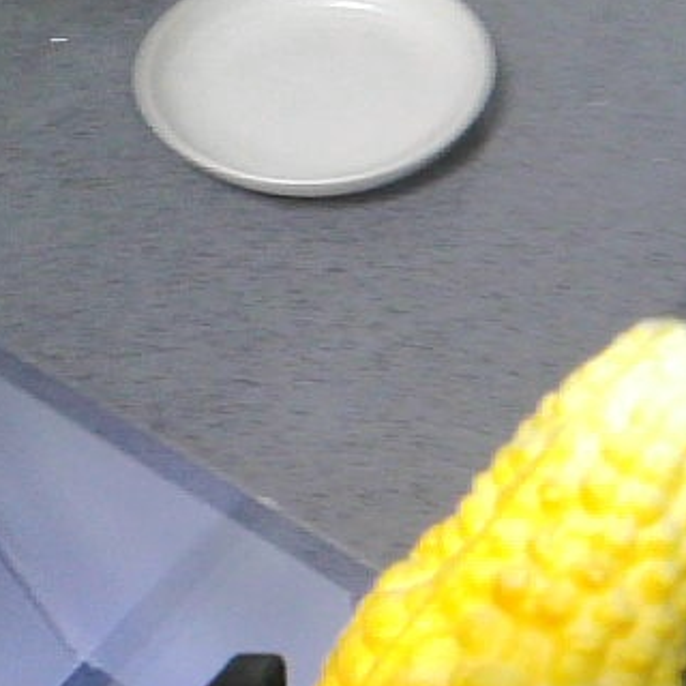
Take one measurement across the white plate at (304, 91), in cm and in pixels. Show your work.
Physical size ~ 20.1 cm
Opposite edges: (136, 91), (489, 91)
Apparent size = 489 - 136 = 353 px
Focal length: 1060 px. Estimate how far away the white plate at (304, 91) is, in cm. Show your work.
Distance = focal length * physical size / apparent size = 1060 * 20.1 / 353 = 60.4 cm
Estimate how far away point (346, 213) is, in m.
0.58
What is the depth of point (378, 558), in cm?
46.7
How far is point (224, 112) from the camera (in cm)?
60.9
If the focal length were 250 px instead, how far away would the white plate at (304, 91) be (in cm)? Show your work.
Distance = focal length * physical size / apparent size = 250 * 20.1 / 353 = 14.2 cm
